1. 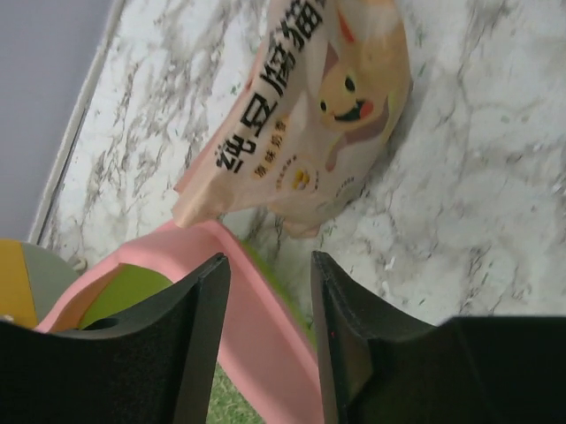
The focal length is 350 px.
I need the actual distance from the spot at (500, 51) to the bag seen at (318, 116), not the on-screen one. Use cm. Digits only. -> 19.5
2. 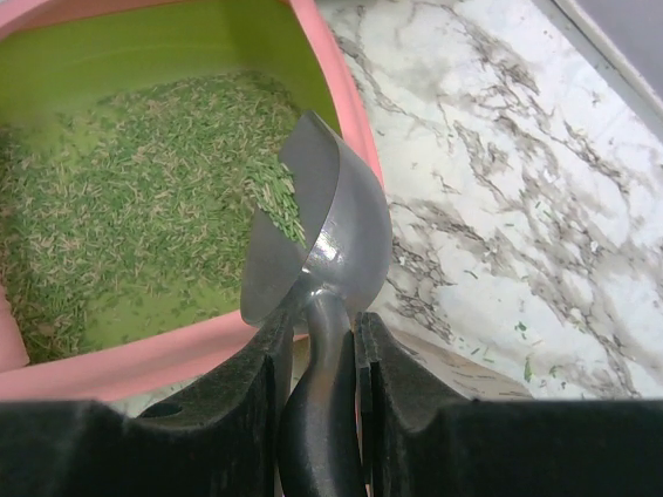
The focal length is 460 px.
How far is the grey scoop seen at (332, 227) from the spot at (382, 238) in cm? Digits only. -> 2.4
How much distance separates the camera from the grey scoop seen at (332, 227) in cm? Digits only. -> 16.0
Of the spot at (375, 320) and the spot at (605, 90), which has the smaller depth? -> spot at (375, 320)
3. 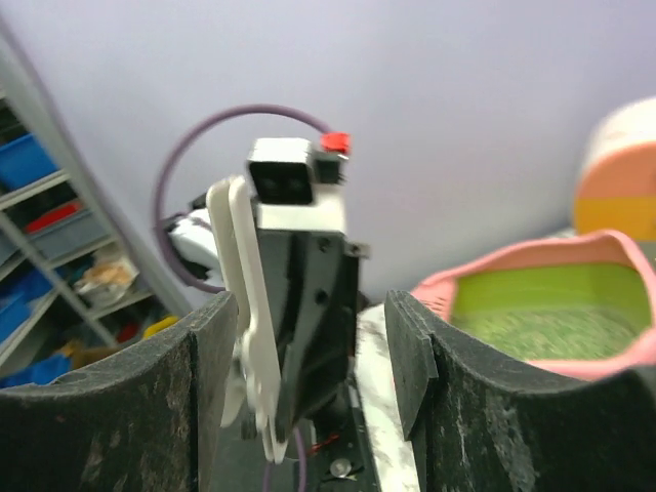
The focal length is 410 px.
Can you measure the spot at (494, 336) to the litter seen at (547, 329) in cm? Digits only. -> 8.3
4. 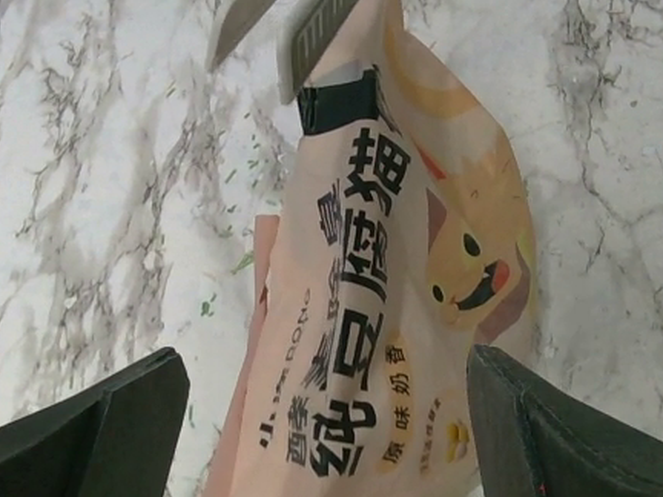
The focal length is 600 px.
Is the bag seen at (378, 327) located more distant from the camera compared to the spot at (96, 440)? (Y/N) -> Y.
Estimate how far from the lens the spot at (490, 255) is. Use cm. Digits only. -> 25.8
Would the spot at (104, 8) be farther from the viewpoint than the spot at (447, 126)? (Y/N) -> Y.
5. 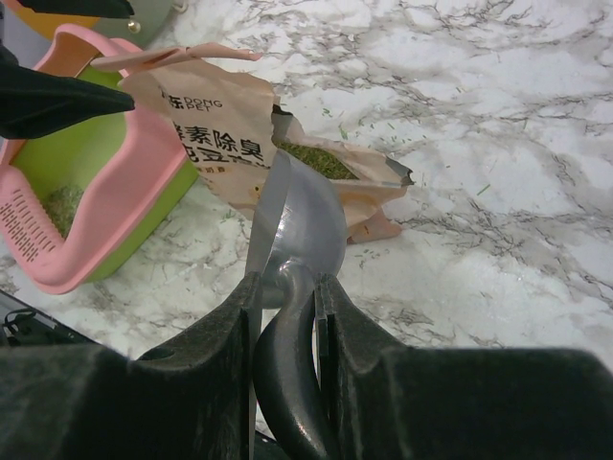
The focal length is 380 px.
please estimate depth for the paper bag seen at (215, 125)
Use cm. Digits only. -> 32.5
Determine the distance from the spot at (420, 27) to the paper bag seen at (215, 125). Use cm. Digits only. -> 35.4
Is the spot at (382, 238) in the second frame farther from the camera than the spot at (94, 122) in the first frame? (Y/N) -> N.
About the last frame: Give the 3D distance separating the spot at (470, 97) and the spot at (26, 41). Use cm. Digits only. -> 80.8
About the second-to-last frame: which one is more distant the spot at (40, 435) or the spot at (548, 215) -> spot at (548, 215)
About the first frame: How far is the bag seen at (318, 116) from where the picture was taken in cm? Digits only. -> 26.1
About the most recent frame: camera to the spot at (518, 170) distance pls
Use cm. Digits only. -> 44.0
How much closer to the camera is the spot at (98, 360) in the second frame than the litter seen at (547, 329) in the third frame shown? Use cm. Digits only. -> 35.9
